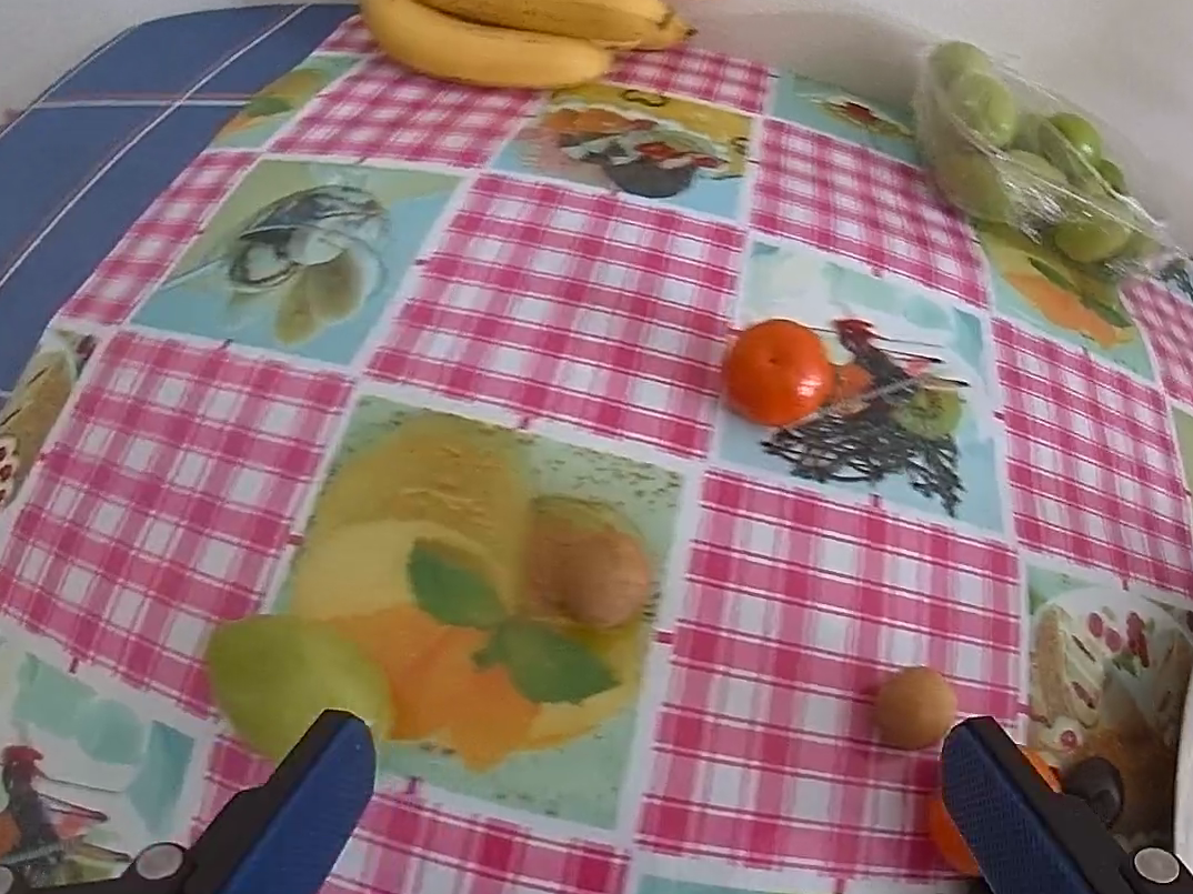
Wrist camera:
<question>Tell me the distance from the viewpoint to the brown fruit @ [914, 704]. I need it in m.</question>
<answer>Maybe 0.181 m.</answer>
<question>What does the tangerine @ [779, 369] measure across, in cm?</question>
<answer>roughly 3.7 cm</answer>
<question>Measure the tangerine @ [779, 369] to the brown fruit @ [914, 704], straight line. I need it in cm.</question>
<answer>I get 11.4 cm.</answer>
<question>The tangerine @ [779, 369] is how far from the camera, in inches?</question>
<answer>It's about 8.6 in away.</answer>
